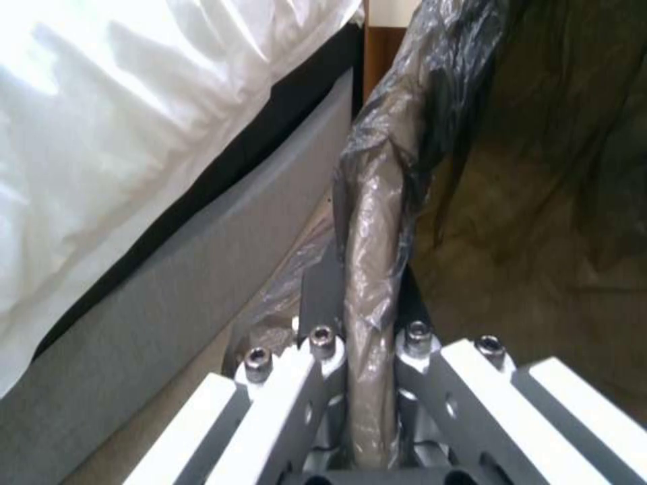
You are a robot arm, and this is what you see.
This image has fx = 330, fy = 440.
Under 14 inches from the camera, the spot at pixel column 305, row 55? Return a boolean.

false

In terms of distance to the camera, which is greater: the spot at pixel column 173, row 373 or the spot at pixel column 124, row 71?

the spot at pixel column 173, row 373

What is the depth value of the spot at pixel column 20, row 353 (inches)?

12.7 inches

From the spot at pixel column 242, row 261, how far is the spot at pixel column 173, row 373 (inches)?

8.2 inches

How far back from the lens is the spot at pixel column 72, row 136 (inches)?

12.8 inches

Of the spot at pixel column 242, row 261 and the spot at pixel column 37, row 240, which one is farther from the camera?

the spot at pixel column 242, row 261

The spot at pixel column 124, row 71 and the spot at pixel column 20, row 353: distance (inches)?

9.6 inches

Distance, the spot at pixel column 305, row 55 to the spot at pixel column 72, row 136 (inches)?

22.1 inches

